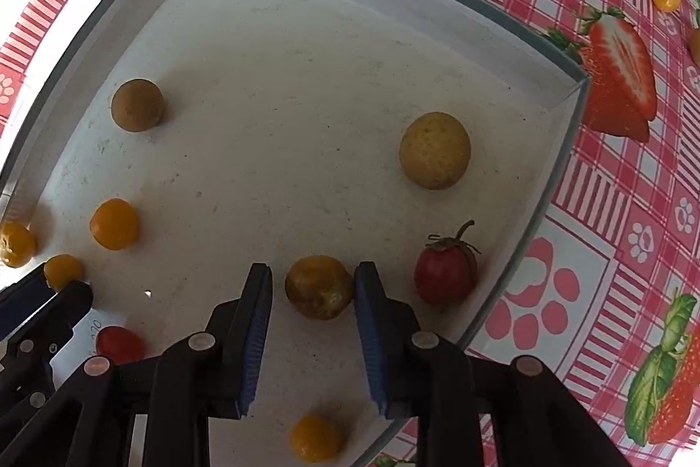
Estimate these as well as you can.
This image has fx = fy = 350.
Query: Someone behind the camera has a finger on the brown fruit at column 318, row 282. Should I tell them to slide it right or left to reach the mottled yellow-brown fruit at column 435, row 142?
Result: right
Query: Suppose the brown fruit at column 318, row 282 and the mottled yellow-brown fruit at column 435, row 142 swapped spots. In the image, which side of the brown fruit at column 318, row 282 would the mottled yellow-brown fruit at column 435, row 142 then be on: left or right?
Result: left
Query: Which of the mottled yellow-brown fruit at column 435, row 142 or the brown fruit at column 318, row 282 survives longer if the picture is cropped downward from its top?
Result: the brown fruit
